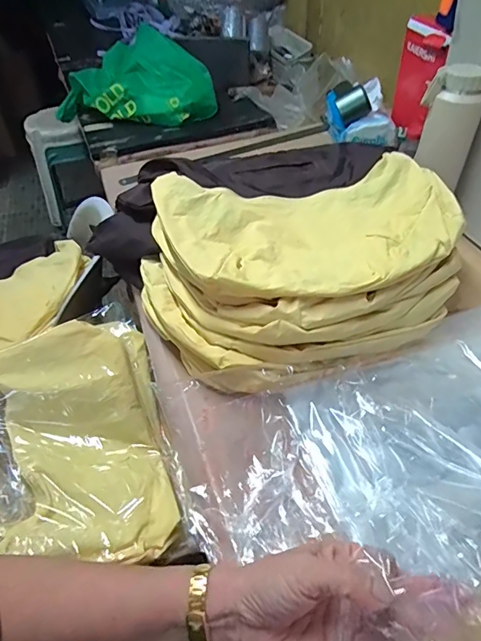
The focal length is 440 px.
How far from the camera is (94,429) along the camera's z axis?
64.2 cm

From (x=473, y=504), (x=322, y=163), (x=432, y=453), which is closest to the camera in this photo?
(x=473, y=504)

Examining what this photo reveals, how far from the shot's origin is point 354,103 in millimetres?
908

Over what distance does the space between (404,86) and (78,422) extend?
962 mm

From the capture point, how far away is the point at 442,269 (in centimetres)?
56.7

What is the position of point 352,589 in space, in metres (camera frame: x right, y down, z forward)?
(0.069, 0.167, 0.275)

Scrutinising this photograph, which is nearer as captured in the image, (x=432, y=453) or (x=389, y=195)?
(x=432, y=453)

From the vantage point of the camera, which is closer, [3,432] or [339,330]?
[339,330]

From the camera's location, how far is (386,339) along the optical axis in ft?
1.749

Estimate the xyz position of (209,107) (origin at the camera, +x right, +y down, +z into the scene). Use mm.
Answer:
(-87, -602, 1248)

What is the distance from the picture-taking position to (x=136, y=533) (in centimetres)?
52.3

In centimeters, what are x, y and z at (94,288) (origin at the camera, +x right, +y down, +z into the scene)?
(-35.6, -7.7, 108.1)

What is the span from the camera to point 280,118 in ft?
4.160

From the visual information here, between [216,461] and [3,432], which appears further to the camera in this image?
[3,432]

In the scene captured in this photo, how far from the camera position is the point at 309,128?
3.729 feet

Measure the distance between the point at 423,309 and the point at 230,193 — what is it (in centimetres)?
30.3

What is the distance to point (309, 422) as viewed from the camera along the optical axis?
47.9 centimetres

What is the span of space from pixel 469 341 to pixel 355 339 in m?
0.170

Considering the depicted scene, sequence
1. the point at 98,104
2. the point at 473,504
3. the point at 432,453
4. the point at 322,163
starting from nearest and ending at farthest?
the point at 473,504 → the point at 432,453 → the point at 322,163 → the point at 98,104

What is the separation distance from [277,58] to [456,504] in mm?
1582

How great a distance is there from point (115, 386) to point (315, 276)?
33.1 centimetres

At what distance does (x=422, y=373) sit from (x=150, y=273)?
14.46 inches

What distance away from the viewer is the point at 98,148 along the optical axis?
3.884 feet
